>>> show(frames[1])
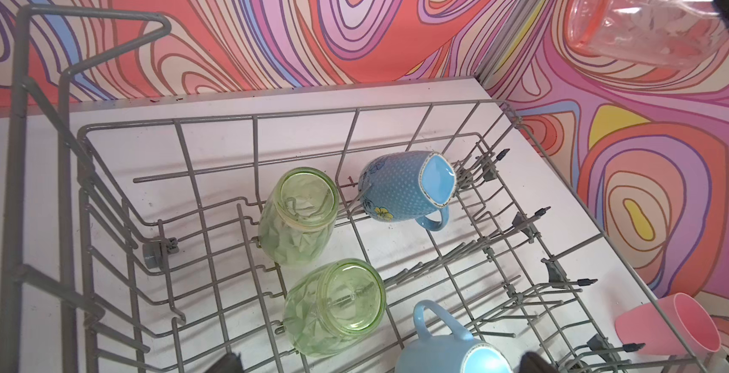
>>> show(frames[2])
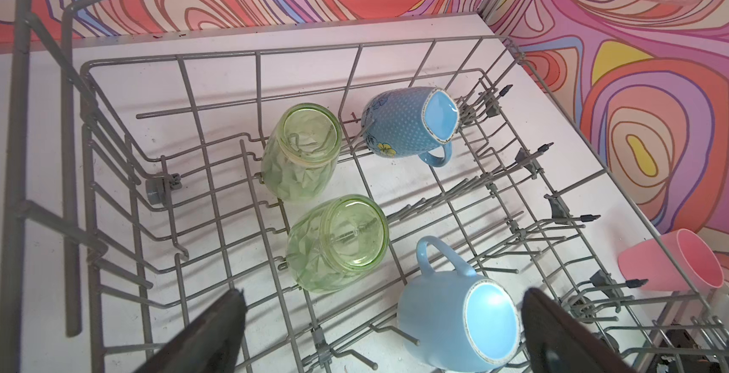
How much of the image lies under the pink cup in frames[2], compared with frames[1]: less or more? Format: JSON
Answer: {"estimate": "more"}
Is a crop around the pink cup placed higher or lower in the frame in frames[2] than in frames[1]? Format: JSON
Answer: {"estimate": "higher"}
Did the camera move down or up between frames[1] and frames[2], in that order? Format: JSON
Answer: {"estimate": "down"}
